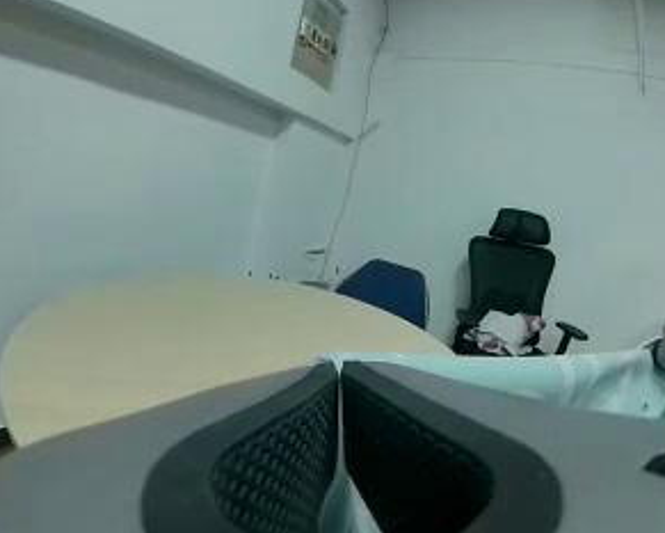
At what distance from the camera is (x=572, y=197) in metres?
1.66

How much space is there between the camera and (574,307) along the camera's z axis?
173.2cm

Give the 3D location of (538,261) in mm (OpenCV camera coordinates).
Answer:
(1132, 6, 1753)

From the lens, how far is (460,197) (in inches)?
76.36

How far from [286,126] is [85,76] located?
1.00m

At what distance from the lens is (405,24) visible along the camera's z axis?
190.8cm

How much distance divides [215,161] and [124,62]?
0.57 meters

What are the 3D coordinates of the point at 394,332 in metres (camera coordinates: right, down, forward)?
(0.167, 0.183, 0.943)

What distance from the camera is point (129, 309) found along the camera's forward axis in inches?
28.33

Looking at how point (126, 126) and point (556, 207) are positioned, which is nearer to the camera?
point (126, 126)

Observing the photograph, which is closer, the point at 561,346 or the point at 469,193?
the point at 561,346

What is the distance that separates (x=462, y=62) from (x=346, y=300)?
1.69 meters

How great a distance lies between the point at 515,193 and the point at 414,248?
679 millimetres

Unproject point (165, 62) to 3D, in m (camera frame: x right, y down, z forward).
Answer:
(-0.608, -0.712, 1.017)

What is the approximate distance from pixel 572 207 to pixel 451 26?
4.403ft

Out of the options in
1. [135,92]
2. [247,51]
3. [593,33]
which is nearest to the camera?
[135,92]

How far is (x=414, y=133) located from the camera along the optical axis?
6.573 feet

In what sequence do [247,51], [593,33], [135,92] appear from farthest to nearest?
[593,33] → [247,51] → [135,92]

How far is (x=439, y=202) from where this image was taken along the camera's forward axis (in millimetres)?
1998

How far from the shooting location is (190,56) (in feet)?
3.12

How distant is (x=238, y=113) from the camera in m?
1.42

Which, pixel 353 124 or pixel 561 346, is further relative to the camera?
pixel 353 124

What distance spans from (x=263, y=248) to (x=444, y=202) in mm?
1091
